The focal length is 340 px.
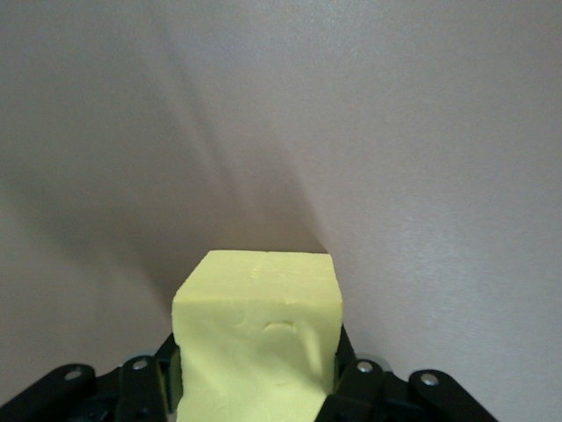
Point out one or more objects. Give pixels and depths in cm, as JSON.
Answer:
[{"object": "yellow block", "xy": [259, 338], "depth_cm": 12.2}]

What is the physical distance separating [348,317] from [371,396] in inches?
3.42

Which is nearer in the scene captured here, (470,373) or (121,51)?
(121,51)

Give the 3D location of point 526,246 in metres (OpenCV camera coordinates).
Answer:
(0.125, 0.016, 0.174)

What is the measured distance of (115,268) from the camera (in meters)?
0.183

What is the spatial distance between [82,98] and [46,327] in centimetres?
12.8

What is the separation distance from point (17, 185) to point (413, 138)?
0.204 m

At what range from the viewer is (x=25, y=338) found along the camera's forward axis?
0.192 m

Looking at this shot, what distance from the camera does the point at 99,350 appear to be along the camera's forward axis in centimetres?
19.2

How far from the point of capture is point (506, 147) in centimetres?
16.5

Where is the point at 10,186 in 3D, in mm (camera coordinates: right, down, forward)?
(-142, -15, 176)

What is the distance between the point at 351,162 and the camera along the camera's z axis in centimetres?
16.9

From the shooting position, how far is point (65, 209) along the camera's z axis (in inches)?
6.99

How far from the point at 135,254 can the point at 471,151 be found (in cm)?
17.9

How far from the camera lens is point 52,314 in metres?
0.189

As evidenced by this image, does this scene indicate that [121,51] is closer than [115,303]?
Yes

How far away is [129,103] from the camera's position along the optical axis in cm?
16.7

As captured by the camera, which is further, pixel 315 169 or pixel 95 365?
pixel 95 365
